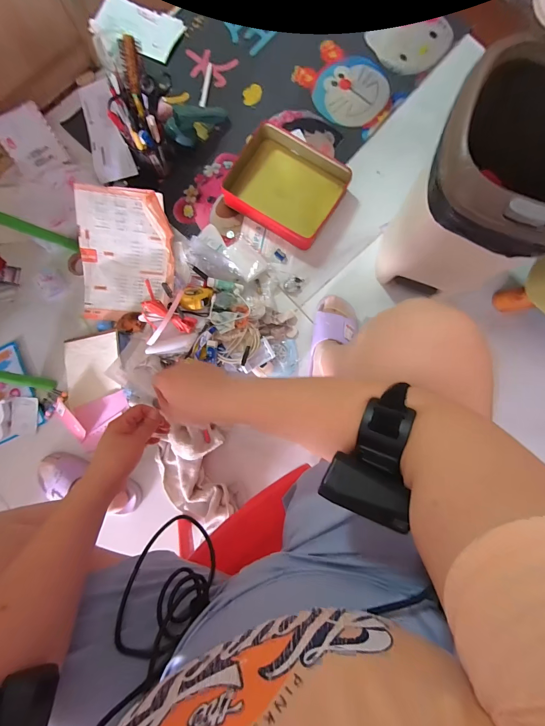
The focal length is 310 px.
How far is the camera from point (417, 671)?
0.509 feet

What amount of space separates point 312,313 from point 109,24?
90.6 centimetres

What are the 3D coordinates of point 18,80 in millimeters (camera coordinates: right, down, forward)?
(-597, -665, 737)

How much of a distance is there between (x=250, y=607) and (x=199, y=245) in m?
0.66

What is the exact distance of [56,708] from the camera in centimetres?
27.2

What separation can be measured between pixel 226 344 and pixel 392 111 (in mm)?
717

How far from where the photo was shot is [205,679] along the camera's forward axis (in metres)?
0.18

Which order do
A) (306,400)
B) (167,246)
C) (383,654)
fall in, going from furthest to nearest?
(167,246)
(306,400)
(383,654)

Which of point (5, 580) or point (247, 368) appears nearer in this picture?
point (5, 580)

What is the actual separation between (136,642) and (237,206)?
77.1 cm

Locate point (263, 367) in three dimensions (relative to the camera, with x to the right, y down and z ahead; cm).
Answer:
(-2.1, 1.1, 70.3)

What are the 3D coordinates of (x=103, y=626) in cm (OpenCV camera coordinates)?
(-17.3, 26.9, 32.1)

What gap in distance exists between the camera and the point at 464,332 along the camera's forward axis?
0.924ft

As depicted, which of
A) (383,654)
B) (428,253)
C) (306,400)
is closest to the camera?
(383,654)

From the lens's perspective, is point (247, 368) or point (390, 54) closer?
point (247, 368)

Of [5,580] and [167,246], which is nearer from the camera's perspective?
[5,580]

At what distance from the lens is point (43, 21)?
0.71 m

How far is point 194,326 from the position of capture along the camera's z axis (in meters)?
0.69

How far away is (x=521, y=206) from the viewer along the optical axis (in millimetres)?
378

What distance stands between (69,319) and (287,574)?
0.75 m

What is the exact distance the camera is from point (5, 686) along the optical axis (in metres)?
0.22

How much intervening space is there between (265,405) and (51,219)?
74.9 centimetres

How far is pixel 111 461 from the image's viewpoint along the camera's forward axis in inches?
13.61
